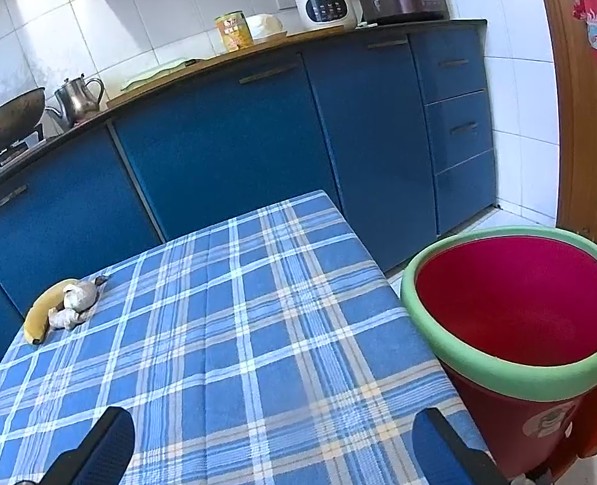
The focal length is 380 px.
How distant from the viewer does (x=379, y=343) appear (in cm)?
29.0

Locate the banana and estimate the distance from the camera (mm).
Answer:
[46, 308], 478 mm

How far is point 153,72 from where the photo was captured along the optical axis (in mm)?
1068

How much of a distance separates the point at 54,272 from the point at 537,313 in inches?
35.05

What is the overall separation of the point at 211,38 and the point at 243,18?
1.279 feet

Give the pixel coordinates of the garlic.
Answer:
(81, 294)

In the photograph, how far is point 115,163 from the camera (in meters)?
0.710

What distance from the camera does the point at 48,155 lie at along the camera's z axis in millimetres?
629

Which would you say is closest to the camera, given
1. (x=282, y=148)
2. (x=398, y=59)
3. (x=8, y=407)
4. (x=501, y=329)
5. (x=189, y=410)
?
(x=189, y=410)

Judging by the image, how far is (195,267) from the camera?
479mm

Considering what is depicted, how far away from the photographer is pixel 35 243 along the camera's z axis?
2.163 ft

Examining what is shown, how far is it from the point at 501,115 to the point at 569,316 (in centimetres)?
112.6

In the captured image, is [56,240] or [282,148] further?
[282,148]

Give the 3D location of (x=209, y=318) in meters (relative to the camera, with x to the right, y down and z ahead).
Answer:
(-0.093, 0.078, 0.378)

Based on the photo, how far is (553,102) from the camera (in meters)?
1.019

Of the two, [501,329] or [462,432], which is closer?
[462,432]

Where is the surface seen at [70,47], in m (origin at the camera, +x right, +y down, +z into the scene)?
(-0.714, -0.677, 0.951)

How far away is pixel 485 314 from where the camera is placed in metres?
0.464

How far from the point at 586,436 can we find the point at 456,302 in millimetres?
247
